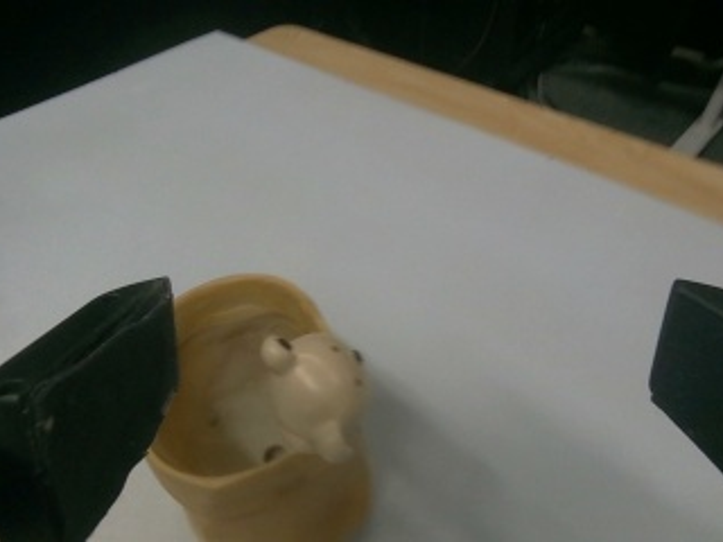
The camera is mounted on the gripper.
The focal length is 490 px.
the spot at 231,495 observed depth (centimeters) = 13.5
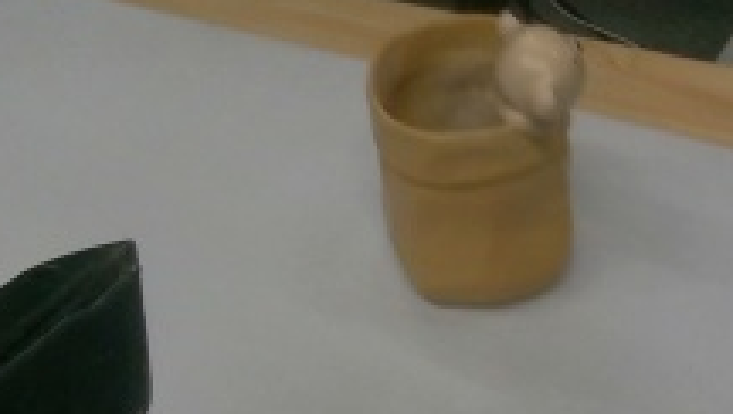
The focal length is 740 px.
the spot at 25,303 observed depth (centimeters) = 7.3
